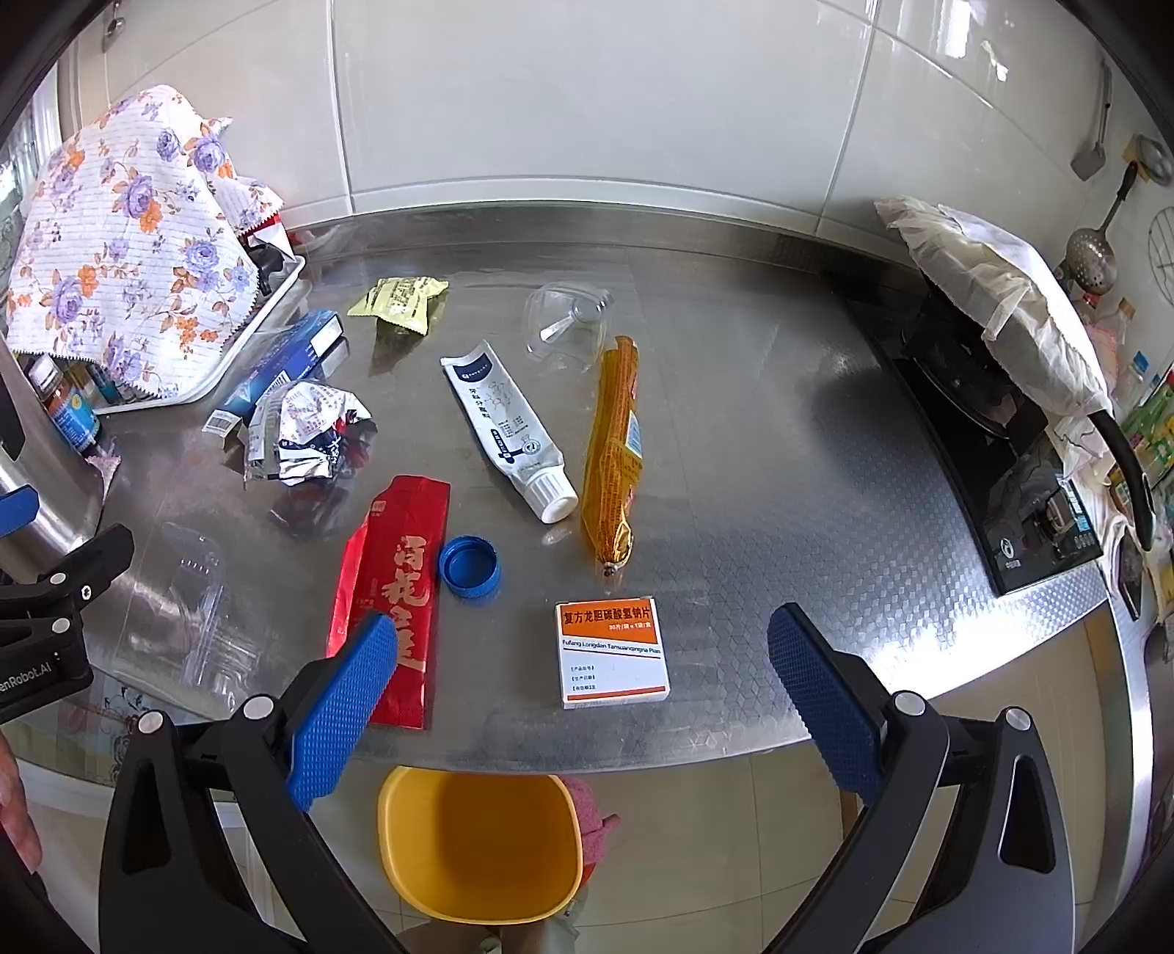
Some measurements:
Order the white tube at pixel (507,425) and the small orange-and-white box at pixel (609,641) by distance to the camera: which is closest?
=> the small orange-and-white box
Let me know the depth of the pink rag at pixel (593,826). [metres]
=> around 0.555 metres
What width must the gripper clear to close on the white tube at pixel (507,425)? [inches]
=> around 1.6 inches
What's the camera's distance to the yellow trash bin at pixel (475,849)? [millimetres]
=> around 483 millimetres
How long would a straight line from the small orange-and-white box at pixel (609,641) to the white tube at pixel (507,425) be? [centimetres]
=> around 15.6 centimetres
